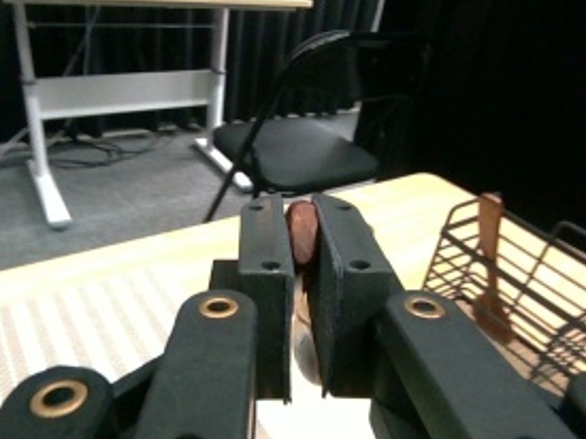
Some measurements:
In terms of distance to the camera, which is greater: the surface at (463, 143) or the surface at (154, 20)?
Answer: surface at (154, 20)
how far away is the surface at (535, 410) from the camera in this shot
Report lengths in m. Leave out the unit.
Answer: 0.05
At what distance from the camera does the surface at (356, 33) appear in m? Leave out the unit.
Answer: 0.94
Distance of the surface at (128, 128) from the lens in m? Leave out the unit.
Answer: 2.18
